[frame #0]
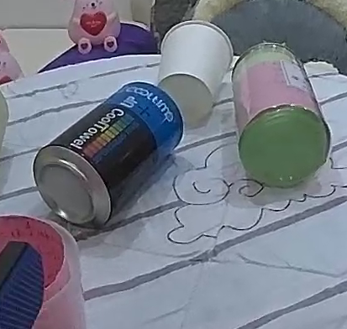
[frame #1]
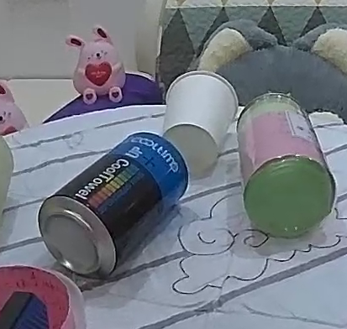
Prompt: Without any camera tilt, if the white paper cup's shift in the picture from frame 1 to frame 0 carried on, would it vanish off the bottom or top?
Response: top

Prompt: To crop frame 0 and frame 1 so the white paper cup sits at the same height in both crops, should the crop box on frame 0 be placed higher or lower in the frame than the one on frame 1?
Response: higher

